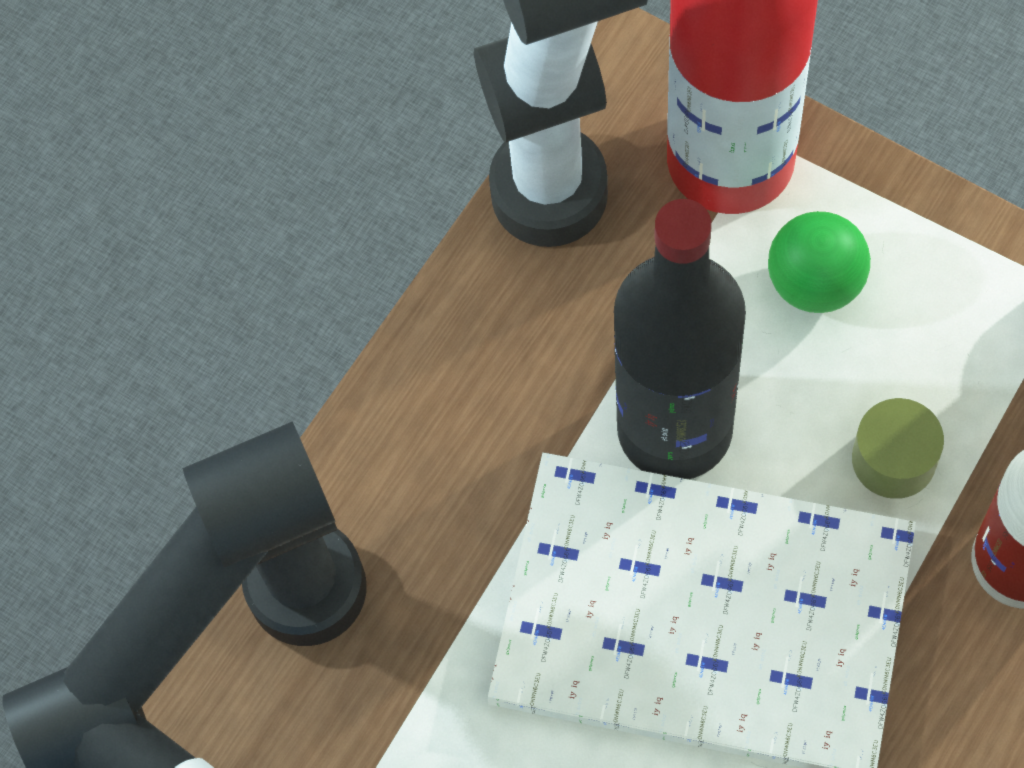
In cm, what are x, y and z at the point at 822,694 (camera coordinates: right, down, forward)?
(19.1, 19.1, 136.3)

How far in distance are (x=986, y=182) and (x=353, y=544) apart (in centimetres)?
101.5

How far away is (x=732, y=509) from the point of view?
141.0cm

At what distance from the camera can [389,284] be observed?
220.5cm

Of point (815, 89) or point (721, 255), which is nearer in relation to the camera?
point (721, 255)

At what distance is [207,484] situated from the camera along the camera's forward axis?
45.07 inches

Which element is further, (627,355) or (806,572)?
(806,572)

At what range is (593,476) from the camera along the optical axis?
1.42 metres

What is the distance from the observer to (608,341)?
4.843ft

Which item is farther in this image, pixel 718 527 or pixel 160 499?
pixel 160 499

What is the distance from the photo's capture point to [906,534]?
139.8cm

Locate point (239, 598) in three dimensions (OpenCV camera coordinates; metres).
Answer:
(-0.175, 0.138, 1.423)

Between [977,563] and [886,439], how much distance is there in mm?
96

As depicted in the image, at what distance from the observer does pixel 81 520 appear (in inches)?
83.84

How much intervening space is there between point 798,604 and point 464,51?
105.9cm

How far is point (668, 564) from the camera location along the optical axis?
4.589 ft

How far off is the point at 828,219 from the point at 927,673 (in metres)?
0.30
